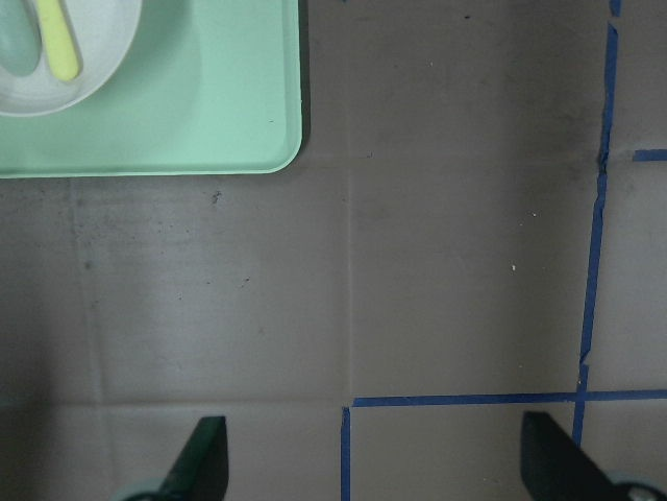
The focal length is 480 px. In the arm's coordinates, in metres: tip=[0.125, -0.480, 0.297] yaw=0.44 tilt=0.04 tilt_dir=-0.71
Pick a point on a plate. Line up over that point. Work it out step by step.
Plate: pixel (105, 25)
Where the gripper would land: (346, 270)
Offset right in the image ≈ -0.197 m
Offset up in the image ≈ 0.218 m
Image right, in the arm's axes = (cos(yaw), sin(yaw)) = (cos(0.44), sin(0.44)) = (0.905, 0.426)
Image up, in the arm's axes = (-sin(yaw), cos(yaw)) = (-0.426, 0.905)
Move = offset right × image right + offset up × image up = -0.197 × (0.905, 0.426) + 0.218 × (-0.426, 0.905) = (-0.271, 0.113) m
Goal = tip + move = (0.125, -0.480) + (-0.271, 0.113) = (-0.146, -0.367) m
Length of the move = √((-0.271)² + 0.113²) = 0.294 m
Lined up before moving (within 0.02 m)? 0.294 ≥ 0.02, so no
